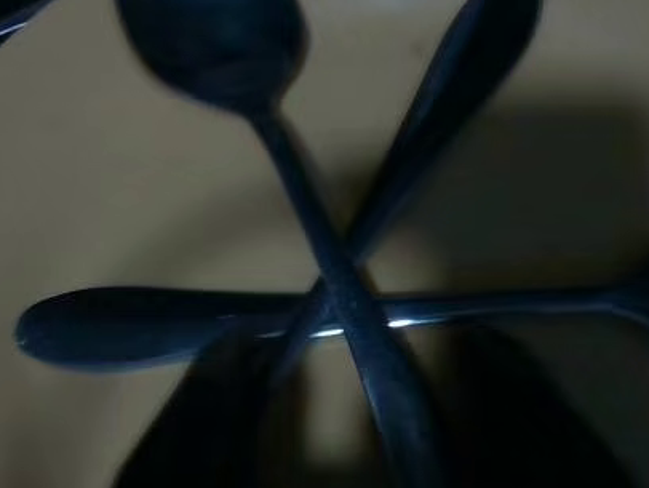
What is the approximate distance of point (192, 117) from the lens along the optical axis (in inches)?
5.53

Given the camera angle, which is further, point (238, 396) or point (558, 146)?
point (558, 146)

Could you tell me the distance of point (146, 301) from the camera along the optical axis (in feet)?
0.42

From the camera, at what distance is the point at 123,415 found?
12.5cm

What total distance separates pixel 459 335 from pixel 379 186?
0.115 feet

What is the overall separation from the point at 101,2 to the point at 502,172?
0.10 metres

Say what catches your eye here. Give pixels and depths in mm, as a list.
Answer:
- fork (435,309): 113 mm
- spoon (272,148): 138 mm

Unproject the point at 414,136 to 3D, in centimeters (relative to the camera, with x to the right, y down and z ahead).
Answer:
(1.8, -2.1, 12.8)

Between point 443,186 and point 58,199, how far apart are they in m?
0.08

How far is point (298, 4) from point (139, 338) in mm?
78

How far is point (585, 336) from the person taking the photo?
110mm

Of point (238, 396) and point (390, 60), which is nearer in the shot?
point (238, 396)

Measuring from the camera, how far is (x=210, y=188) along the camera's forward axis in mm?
138

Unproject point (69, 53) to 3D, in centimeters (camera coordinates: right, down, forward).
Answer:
(-5.7, -4.2, 14.2)

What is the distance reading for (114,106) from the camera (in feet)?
0.46

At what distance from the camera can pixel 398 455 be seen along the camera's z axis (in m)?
0.09

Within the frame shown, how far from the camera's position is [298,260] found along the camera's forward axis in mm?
132
